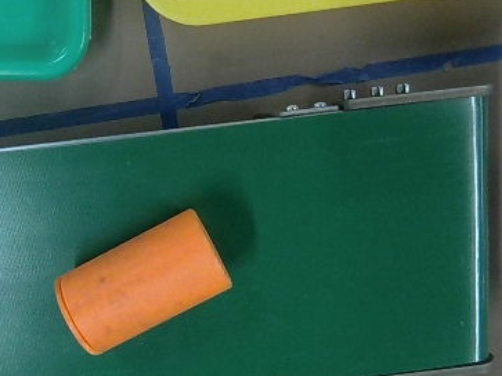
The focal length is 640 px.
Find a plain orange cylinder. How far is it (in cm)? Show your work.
Pixel: (169, 270)
Endpoints: (66, 322), (214, 246)
Size in the image = sqrt((214 - 66)^2 + (322 - 246)^2) = 166 px
Real size ≈ 8.5 cm
Depth = focal length * real size / size in the image = 640 * 8.5 / 166 = 32.8 cm
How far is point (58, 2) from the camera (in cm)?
37.4
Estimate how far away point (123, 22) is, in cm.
38.5
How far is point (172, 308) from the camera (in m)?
0.333
